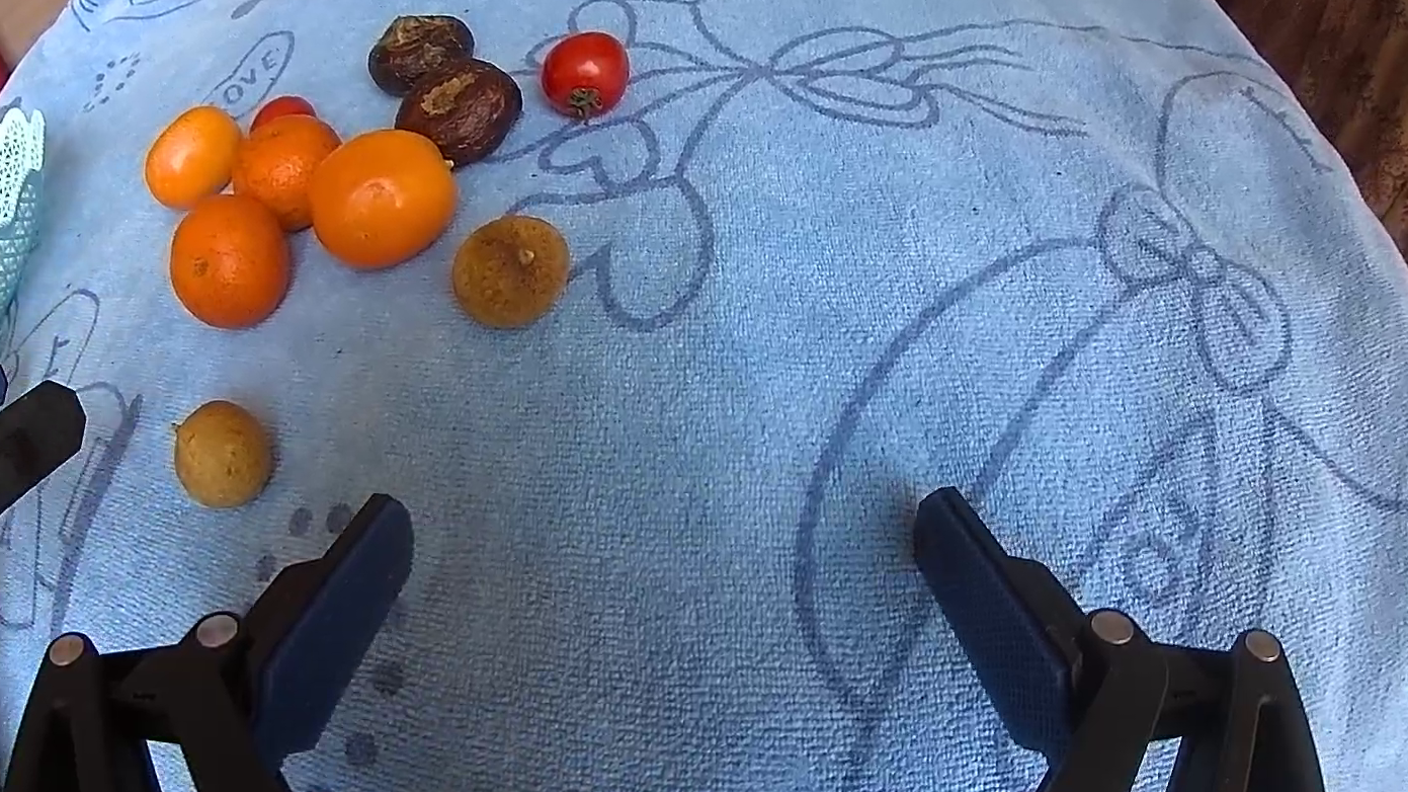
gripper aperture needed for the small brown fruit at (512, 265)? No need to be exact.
3 cm

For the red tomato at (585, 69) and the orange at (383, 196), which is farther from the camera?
the red tomato

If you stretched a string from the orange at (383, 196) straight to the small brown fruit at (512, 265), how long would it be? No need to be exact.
4 cm

